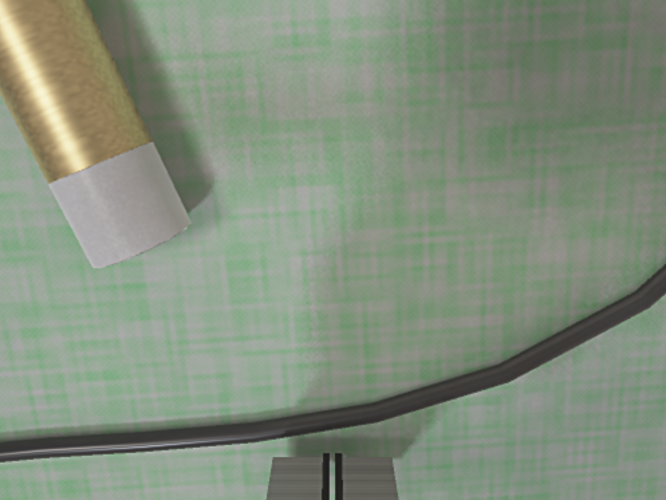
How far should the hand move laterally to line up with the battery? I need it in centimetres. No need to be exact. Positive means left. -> +4
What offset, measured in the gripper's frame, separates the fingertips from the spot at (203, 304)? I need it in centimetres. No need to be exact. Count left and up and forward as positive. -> (+3, +3, +1)
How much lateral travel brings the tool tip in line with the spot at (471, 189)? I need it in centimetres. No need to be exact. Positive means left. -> -3
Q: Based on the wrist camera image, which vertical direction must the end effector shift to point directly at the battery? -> up
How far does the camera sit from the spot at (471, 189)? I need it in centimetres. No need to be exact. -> 11
